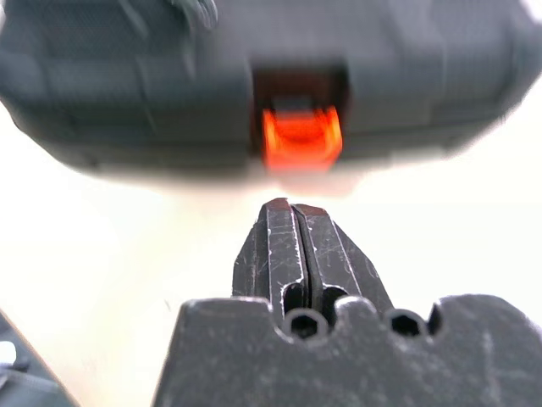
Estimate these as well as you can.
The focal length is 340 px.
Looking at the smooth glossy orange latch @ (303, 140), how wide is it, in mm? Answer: about 32 millimeters
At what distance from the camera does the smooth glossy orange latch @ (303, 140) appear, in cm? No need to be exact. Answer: about 14 centimeters
